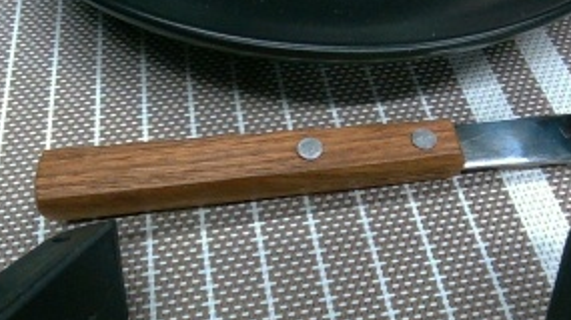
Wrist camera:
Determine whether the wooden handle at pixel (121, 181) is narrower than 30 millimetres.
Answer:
Yes
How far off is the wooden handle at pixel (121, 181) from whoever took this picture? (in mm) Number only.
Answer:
97
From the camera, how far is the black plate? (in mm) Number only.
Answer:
112
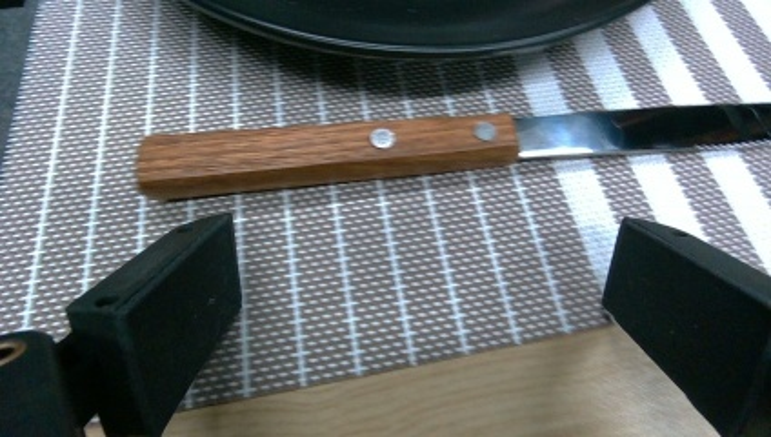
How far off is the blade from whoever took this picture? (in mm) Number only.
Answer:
115
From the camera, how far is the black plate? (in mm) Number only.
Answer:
107
